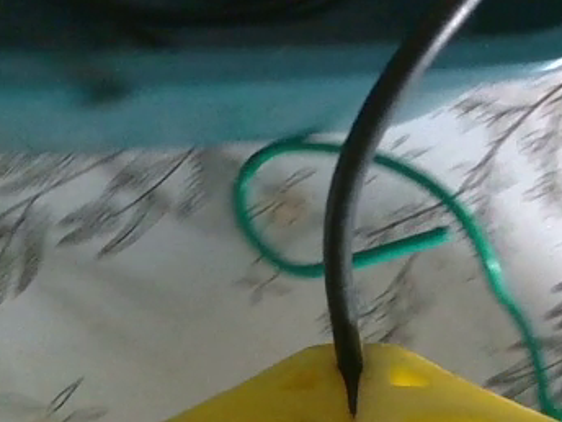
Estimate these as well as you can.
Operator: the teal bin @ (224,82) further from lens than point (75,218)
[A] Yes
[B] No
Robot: B
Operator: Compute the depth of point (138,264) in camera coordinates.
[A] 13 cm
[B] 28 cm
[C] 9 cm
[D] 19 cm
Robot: A
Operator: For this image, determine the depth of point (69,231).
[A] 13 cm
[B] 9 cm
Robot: A
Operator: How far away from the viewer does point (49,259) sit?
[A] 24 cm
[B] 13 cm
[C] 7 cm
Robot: B
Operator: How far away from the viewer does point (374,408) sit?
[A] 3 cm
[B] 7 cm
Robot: B
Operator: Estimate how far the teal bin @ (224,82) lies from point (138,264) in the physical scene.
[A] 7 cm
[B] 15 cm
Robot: A
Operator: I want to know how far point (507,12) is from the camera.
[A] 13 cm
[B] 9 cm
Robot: A
